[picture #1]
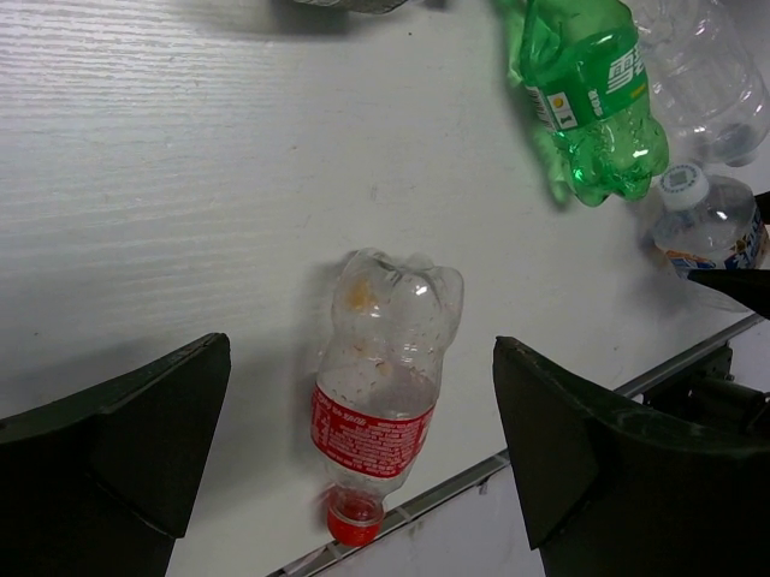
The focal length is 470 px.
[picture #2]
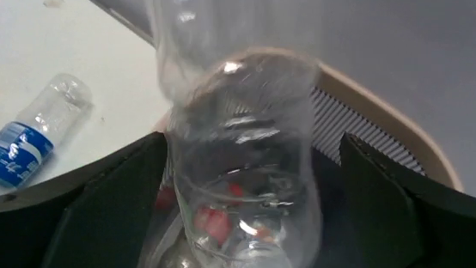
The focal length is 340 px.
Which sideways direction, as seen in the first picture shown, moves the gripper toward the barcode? Right.
